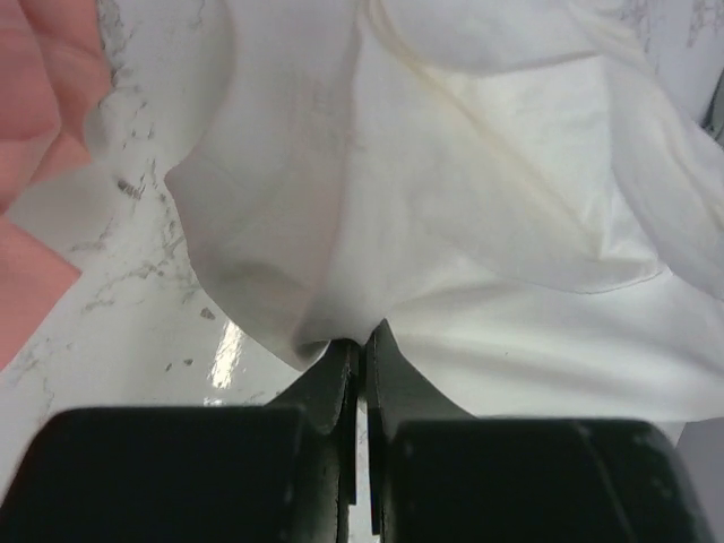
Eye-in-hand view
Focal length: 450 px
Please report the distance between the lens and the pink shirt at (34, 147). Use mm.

~162 mm

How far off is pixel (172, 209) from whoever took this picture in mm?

~254 mm

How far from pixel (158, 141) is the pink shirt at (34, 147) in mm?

~85 mm

